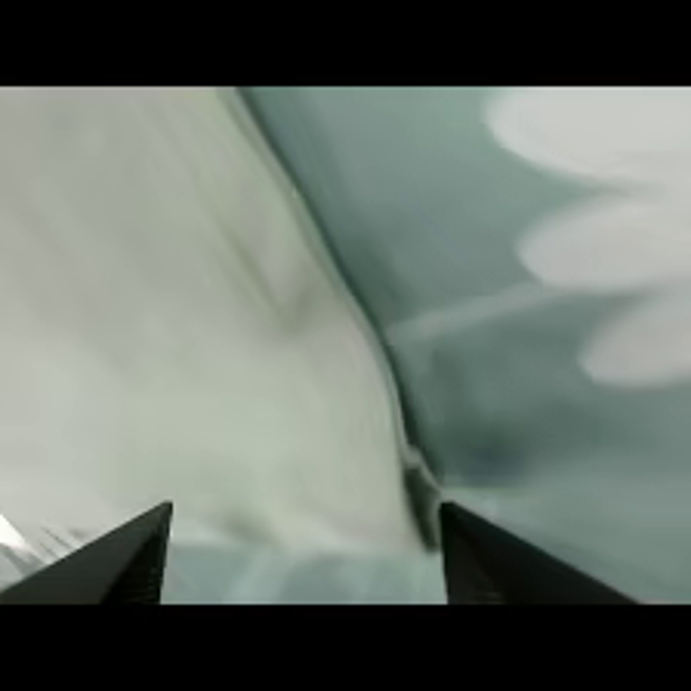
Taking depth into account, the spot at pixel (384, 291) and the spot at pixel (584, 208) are 46 millimetres apart.
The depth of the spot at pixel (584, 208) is 126 millimetres.
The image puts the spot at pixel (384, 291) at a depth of 157 millimetres.
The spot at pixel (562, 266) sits 135 millimetres from the camera.
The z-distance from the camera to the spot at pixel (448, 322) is 155 millimetres.
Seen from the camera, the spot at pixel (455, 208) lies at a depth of 137 millimetres.
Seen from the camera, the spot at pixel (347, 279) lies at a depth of 159 millimetres.
